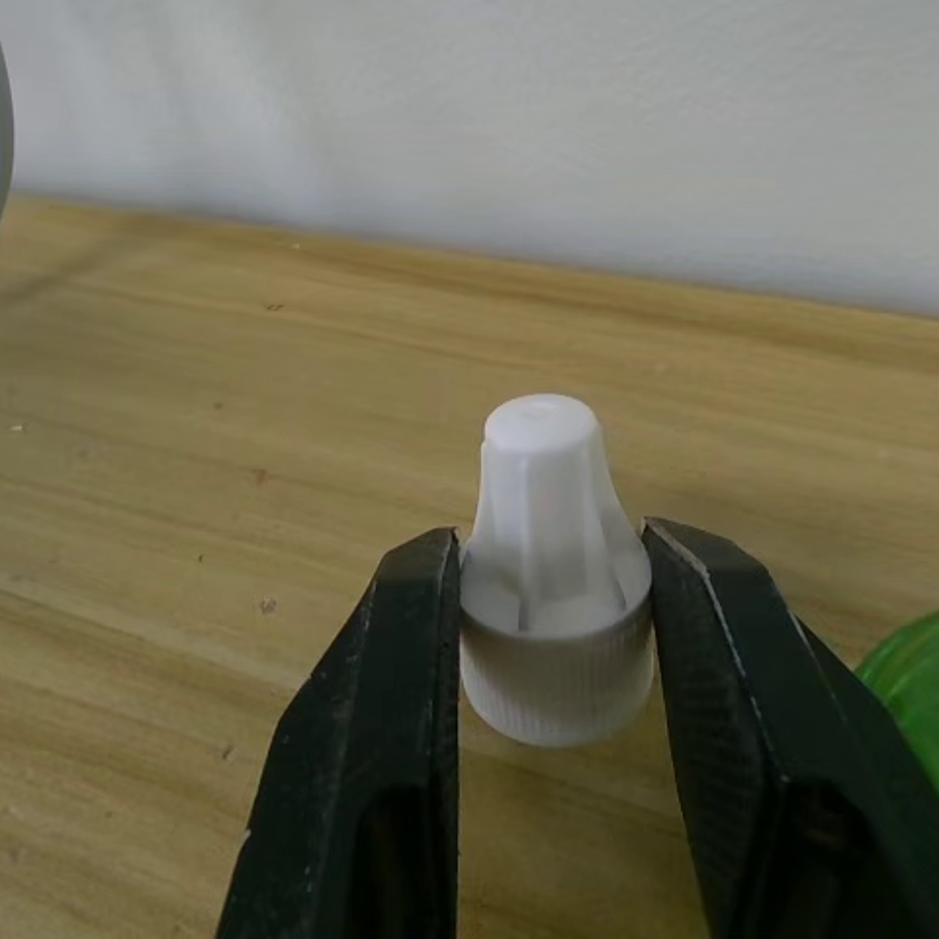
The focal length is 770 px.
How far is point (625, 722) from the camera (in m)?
0.098
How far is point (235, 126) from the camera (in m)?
0.190
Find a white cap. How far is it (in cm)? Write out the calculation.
Pixel: (554, 566)
Edge pixels: (557, 396), (557, 746)
Apparent span = 746 - 396 = 350 px
Actual span ≈ 4.3 cm
Distance from the camera = focal length · actual span / apparent span = 770 · 4.3 / 350 = 9.5 cm
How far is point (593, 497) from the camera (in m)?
0.088
